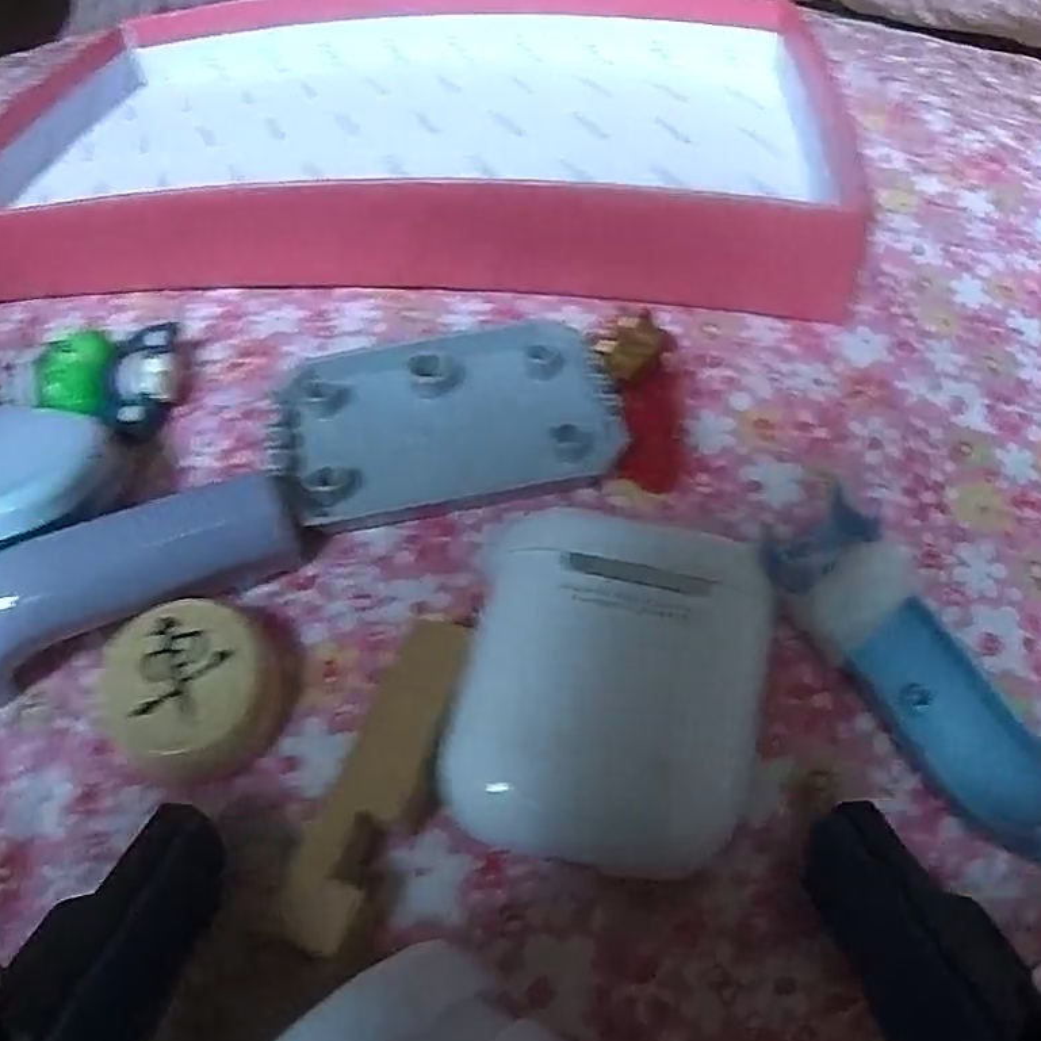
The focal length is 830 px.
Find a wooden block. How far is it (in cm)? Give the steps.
Location: (377, 787)
Edges: (340, 765), (429, 811)
Size in pixels = sqrt((429 - 340)**2 + (811 - 765)**2) = 100 px
Actual size ~ 1.5 cm
Distance from the camera = focal length * actual size / size in pixels = 830 * 1.5 / 100 = 12.4 cm
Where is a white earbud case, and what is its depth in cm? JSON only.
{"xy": [607, 712], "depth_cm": 11.1}
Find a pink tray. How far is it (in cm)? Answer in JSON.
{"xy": [370, 255], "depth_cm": 18.3}
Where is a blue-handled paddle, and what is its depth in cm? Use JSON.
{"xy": [980, 738], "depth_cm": 11.3}
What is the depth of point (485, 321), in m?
0.18
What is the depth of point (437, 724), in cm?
12.3
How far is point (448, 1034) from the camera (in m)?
0.07
